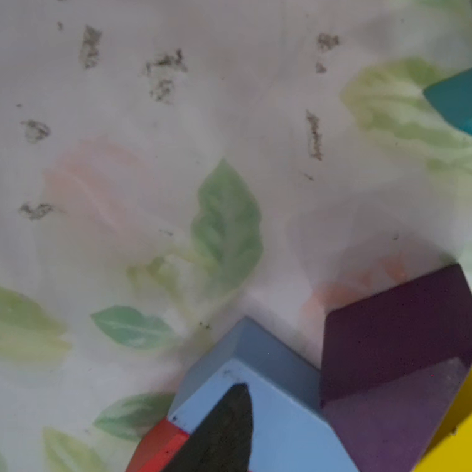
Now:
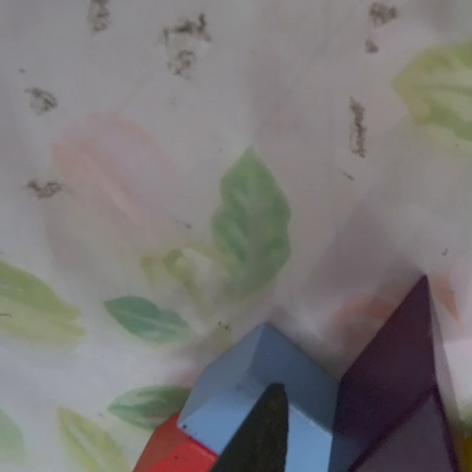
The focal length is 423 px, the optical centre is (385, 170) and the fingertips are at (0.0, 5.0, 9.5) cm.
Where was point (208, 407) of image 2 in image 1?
[191, 403]
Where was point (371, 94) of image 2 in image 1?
[323, 106]
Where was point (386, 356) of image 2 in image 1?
[353, 332]
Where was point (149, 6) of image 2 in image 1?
[133, 45]
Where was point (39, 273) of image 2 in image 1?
[28, 292]
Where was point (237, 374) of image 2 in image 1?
[221, 364]
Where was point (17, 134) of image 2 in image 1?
[12, 162]
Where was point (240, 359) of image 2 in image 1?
[222, 356]
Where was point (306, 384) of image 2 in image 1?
[285, 373]
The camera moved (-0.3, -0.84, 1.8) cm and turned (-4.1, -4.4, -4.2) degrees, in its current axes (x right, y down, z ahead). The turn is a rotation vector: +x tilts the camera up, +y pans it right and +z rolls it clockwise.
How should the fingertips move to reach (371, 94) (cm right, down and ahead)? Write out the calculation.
Match in image 1: (323, 106)
Lens distortion: small
With the camera's turn undone = (323, 106) rotated by (4.1, 4.4, 4.2) degrees = (361, 72)
Parallax in y = 72 − 94 = -22 px
Pixels from centre = 72 − 170 = -98 px
Depth = (focal length × move down − pixels from centre × move ahead) ÷ parallax = (423 × (-0.84) − (-98) × 1.8) ÷ (-22) = (-355.32 − (-176.4)) ÷ (-22) = -178.92 ÷ (-22) = 8.1 cm
Right of the camera = (x − centre x) × depth ÷ focal length = (371 − 385) × 8.1 ÷ 423 = -0.3 cm
Down from the camera = (y − centre y) × depth ÷ focal length = (94 − 170) × 8.1 ÷ 423 = -1.5 cm
From the fingertips = (right, down, depth) − fingertips = (-0.3, -1.5, 8.1) − (0.0, 5.0, 9.5) = (-0.3, -6.5, -1.4) cm
Would closing now pinch that exact spot? no
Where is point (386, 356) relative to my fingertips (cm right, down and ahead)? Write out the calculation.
Match in image 1: (353, 332)
Lens distortion: small
With the camera's turn undone = (353, 332) rotated by (4.1, 4.4, 4.2) degrees = (376, 296)
Parallax in y = 296 − 356 = -60 px
Pixels from centre = 296 − 170 = 126 px
Depth = (focal length × move down − pixels from centre × move ahead) ÷ parallax = (423 × (-0.84) − 126 × 1.8) ÷ (-60) = (-355.32 − 226.8) ÷ (-60) = -582.12 ÷ (-60) = 9.7 cm
Right of the camera ≈ 0.0 cm
Down from the camera ≈ 4.0 cm
From the fingertips = (right, down, depth) − fingertips = (0.0, 4.0, 9.7) − (0.0, 5.0, 9.5) = (0.0, -1.0, 0.2) cm
Would closing now pinch that exact spot? maybe
